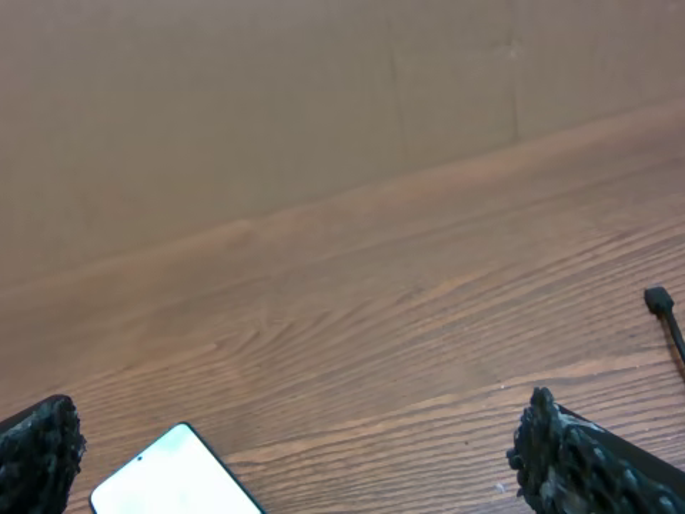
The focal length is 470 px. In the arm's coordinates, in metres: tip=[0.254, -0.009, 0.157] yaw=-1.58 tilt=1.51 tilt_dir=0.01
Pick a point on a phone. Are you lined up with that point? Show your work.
Phone: pixel (173, 480)
Spot straight below the gripper: below the picture
Error right in the picture ≈ -0.122 m
Error up in the picture ≈ 0.109 m
Picture right, in the arm's axes = (cos(yaw), sin(yaw)) = (cos(-1.58), sin(-1.58)) = (-0.009, -1.000)
Picture up, in the arm's axes = (-sin(yaw), cos(yaw)) = (1.000, -0.009)
Move = error right · picture right + error up · picture up = -0.122 · (-0.009, -1.000) + 0.109 · (1.000, -0.009) = (0.110, 0.121) m
New position = tip + move = (0.254, -0.009) + (0.110, 0.121) = (0.364, 0.112) m
Distance to move = √(0.110² + 0.121²) = 0.164 m
Lined up (within 0.02 m)? 0.164 ≥ 0.02, so no
